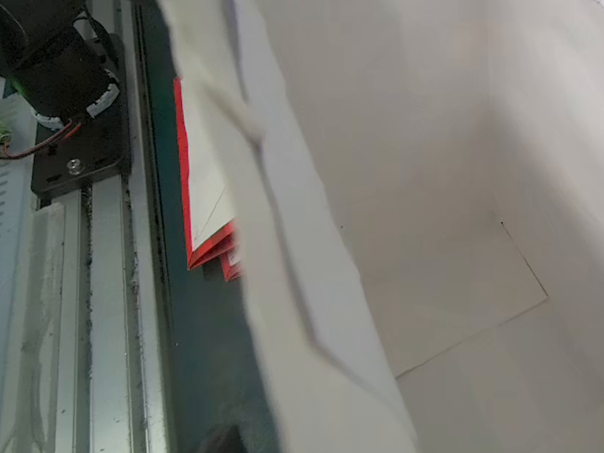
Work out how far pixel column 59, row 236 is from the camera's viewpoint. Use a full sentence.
The range from the camera to pixel column 59, row 236 is 45.6 cm.
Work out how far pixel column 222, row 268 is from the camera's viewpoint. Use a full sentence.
The range from the camera to pixel column 222, row 268 is 39.8 cm.
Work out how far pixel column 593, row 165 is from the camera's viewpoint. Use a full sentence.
The range from the camera to pixel column 593, row 165 is 19.3 cm.
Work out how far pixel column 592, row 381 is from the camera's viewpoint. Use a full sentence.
The range from the camera to pixel column 592, row 381 is 26.3 cm.
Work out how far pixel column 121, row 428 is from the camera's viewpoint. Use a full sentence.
The range from the camera to pixel column 121, row 428 is 35.0 cm.
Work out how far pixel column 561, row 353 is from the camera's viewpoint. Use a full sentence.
The range from the camera to pixel column 561, row 353 is 27.7 cm.
